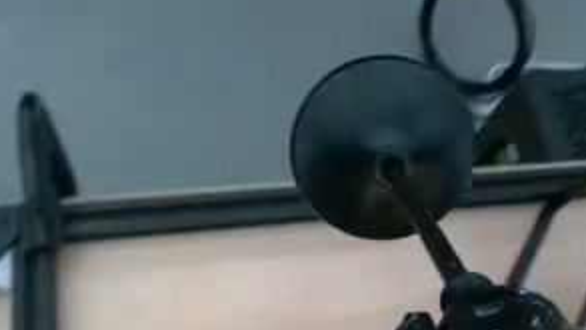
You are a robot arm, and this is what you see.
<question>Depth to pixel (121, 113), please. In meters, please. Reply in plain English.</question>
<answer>Pixel (121, 113) lies at roughly 1.440 meters from the camera.</answer>
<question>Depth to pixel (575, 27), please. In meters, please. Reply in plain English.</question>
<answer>Pixel (575, 27) lies at roughly 1.631 meters from the camera.</answer>
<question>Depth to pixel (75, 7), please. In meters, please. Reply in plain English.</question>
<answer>Pixel (75, 7) lies at roughly 1.552 meters from the camera.</answer>
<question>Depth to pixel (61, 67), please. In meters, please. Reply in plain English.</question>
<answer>Pixel (61, 67) lies at roughly 1.481 meters from the camera.</answer>
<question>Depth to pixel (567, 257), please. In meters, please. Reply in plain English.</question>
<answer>Pixel (567, 257) lies at roughly 0.438 meters from the camera.</answer>
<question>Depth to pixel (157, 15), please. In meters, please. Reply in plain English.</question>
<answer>Pixel (157, 15) lies at roughly 1.556 meters from the camera.</answer>
